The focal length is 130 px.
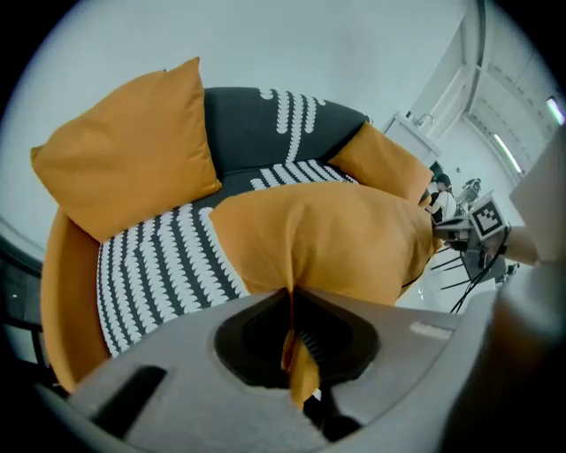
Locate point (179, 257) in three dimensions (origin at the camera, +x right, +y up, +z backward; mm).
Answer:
(-266, -78, -270)

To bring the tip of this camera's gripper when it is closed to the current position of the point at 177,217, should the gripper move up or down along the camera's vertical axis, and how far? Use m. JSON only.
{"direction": "up", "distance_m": 0.077}

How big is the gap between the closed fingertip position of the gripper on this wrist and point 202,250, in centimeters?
28.5

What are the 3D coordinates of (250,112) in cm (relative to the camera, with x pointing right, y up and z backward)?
(-12.4, 37.5, -35.9)

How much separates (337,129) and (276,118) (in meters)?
0.354

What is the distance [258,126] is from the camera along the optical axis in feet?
1.327

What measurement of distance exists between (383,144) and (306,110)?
1.452 feet

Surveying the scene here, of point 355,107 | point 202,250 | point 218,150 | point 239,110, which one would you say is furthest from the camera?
point 355,107

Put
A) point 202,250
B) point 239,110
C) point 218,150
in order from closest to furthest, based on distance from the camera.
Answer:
point 202,250, point 239,110, point 218,150

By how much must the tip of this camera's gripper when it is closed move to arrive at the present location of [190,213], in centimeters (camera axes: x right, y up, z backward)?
(-29.4, 8.8, -23.2)

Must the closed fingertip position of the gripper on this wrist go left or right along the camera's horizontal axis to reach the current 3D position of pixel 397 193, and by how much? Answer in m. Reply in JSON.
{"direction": "right", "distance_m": 0.520}

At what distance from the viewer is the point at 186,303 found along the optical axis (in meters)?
0.221

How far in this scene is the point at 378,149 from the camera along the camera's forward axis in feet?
1.812

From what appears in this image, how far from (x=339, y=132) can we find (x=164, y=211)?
0.826m

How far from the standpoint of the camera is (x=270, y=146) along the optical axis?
1.596 ft

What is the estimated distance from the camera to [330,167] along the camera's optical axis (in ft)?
2.166

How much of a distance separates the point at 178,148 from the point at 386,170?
804mm

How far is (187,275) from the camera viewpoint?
25.3 cm

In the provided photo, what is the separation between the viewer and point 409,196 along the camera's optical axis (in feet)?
1.682

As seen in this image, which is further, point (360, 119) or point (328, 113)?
point (360, 119)

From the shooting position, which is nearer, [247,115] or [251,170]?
[247,115]

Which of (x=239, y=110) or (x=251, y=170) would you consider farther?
(x=251, y=170)

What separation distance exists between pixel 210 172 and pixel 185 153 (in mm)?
96

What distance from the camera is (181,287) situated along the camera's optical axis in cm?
23.5

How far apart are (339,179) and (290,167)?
0.785 ft

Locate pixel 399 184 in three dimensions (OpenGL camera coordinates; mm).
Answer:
(539, 198, -524)

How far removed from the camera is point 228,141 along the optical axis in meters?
0.392
